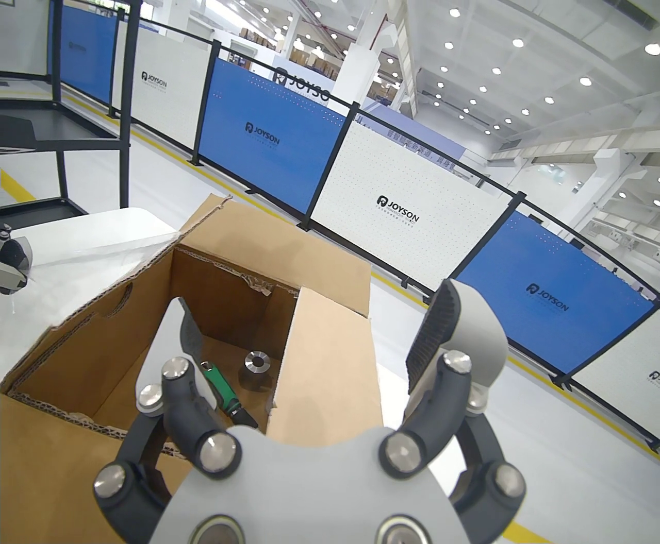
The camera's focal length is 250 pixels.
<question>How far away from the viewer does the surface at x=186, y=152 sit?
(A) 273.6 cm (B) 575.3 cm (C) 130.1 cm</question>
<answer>A</answer>
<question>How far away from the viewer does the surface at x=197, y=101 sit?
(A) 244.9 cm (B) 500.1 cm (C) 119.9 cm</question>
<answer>A</answer>
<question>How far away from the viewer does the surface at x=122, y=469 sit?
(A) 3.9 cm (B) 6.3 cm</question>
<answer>B</answer>
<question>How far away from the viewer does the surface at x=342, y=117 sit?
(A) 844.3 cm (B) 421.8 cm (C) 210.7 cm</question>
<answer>C</answer>
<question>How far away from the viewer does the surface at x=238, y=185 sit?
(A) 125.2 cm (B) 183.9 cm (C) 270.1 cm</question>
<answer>C</answer>
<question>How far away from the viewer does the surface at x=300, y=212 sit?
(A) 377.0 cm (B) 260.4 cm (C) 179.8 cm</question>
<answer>B</answer>
